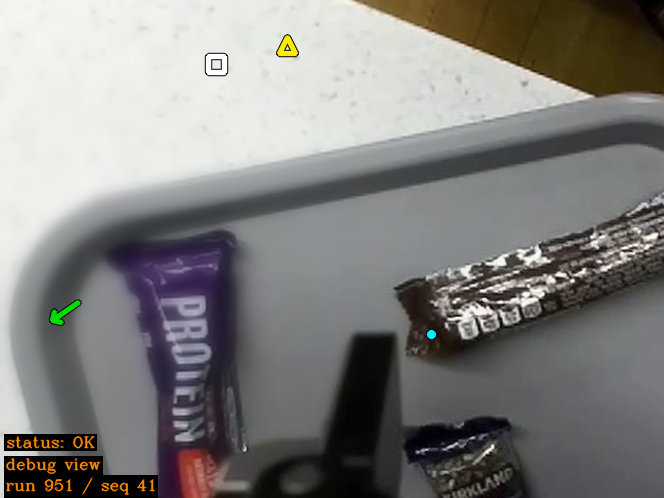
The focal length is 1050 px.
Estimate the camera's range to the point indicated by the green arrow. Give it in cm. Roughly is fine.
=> The depth is 44 cm.
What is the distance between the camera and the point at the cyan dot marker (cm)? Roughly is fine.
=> It's 41 cm away.
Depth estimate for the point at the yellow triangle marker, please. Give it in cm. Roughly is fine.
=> Its depth is about 43 cm.
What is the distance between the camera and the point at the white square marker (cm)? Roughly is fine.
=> Estimated at 43 cm.
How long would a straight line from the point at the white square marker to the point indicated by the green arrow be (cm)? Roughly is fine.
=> Close to 12 cm.
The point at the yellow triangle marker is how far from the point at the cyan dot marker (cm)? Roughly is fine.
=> 13 cm
